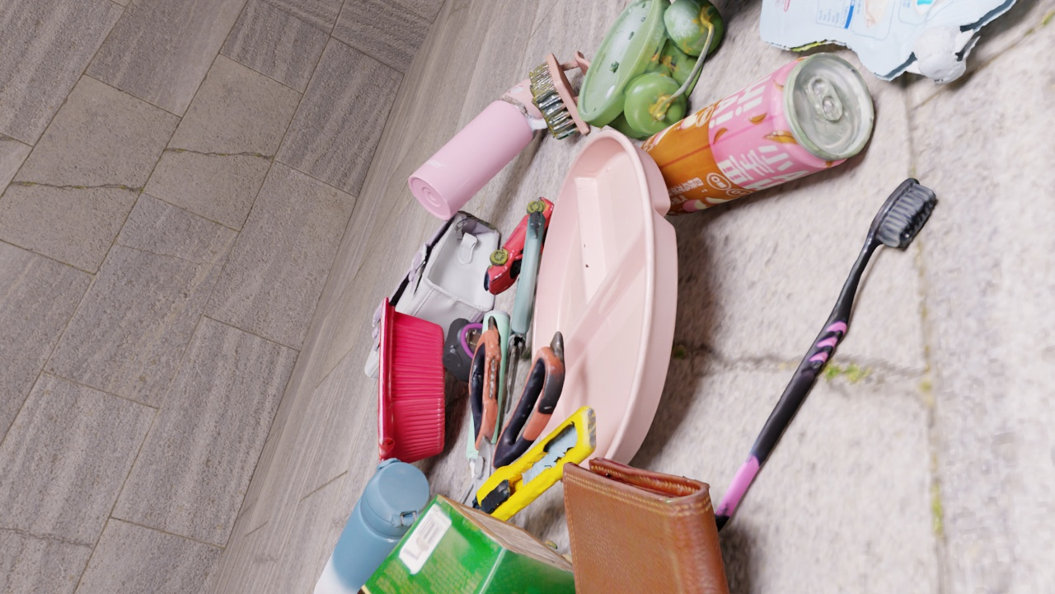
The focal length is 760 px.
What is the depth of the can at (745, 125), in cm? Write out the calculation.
Edge pixels: (663, 178), (867, 90)
Physical span across the view ≈ 12.9 cm
Span in the image = √((867 − 663)² + (178 − 90)²) = 222 px
Distance = focal length × physical span ÷ span in the image = 760 × 12.9 ÷ 222 = 44.2 cm
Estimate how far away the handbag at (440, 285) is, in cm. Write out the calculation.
Edge pixels: (364, 367), (499, 239)
Physical span across the view ≈ 22.7 cm
Span in the image = √((499 − 364)² + (367 − 239)²) = 186 px
Distance = focal length × physical span ÷ span in the image = 760 × 22.7 ÷ 186 = 92.8 cm
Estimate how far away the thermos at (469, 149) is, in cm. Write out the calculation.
Edge pixels: (421, 204), (534, 104)
Physical span across the view ≈ 17.6 cm
Span in the image = √((534 − 421)² + (204 − 104)²) = 151 px
Distance = focal length × physical span ÷ span in the image = 760 × 17.6 ÷ 151 = 88.6 cm
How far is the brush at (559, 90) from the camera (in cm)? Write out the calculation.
Edge pixels: (553, 54), (554, 137)
Physical span across the view ≈ 9.0 cm
Span in the image = √((554 − 553)² + (137 − 54)²) = 83 px
Distance = focal length × physical span ÷ span in the image = 760 × 9.0 ÷ 83 = 82.4 cm
